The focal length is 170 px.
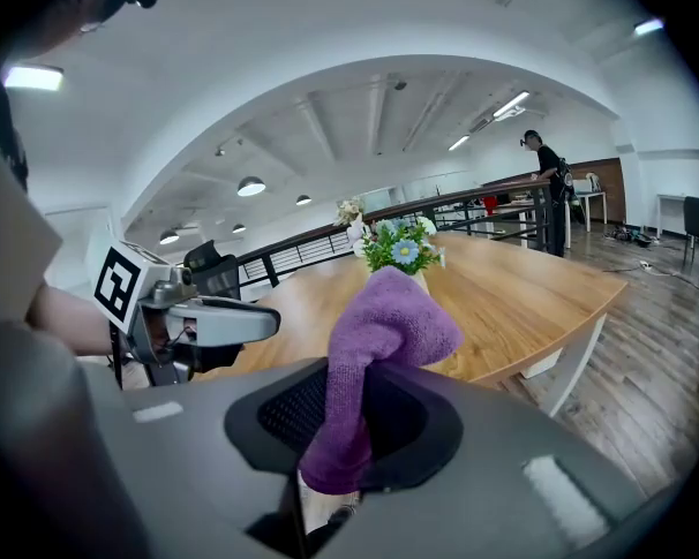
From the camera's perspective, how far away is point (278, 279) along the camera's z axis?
4.516 feet

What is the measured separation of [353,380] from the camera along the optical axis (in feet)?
0.301

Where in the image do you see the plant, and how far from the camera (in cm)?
(403,250), 26.8 cm

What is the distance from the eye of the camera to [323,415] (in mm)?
93

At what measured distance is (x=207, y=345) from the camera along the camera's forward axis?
0.103 meters

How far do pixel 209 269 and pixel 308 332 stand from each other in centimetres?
114.0

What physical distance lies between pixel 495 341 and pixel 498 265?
293 mm

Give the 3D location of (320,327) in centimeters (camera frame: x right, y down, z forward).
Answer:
(-6.3, 10.4, 36.5)

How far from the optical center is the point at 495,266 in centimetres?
37.3

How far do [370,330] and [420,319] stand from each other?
0.030 m

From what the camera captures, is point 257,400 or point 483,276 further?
point 483,276

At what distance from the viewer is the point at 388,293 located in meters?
0.105

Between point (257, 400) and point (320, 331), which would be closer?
point (257, 400)

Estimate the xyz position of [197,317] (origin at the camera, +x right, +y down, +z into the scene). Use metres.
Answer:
(-0.111, 0.029, 0.103)

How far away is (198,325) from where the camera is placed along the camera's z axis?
4.03 inches

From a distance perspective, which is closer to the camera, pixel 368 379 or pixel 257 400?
pixel 257 400

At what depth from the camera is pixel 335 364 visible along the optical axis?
0.091 metres

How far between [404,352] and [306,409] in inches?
2.54

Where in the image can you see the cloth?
[380, 339]
